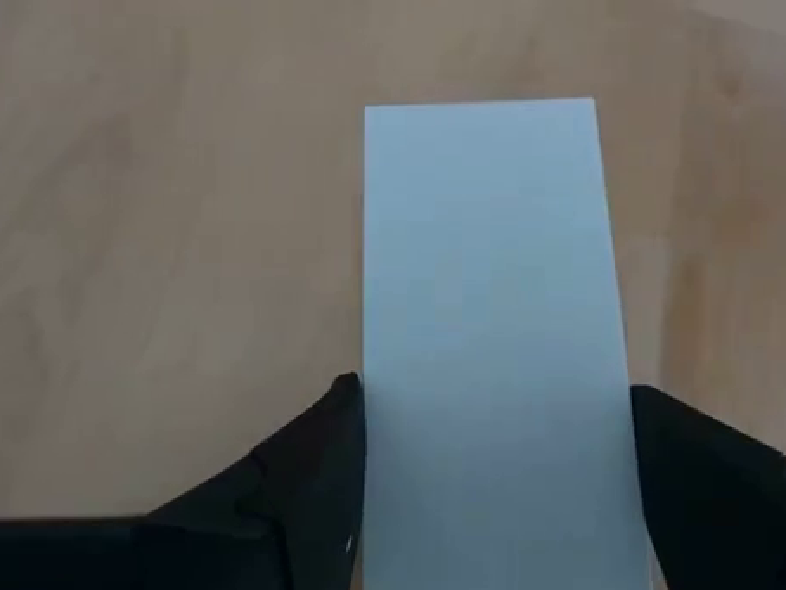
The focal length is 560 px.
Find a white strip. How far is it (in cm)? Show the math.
Position in the image: (506, 530)
Edges: (366, 360), (624, 360)
Size in pixels = 624 - 366 = 258 px
Real size ≈ 5.0 cm
Depth = focal length * real size / size in pixels = 560 * 5.0 / 258 = 10.9 cm
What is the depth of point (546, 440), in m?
0.106
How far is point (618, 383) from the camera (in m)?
0.108
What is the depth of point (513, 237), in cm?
11.7
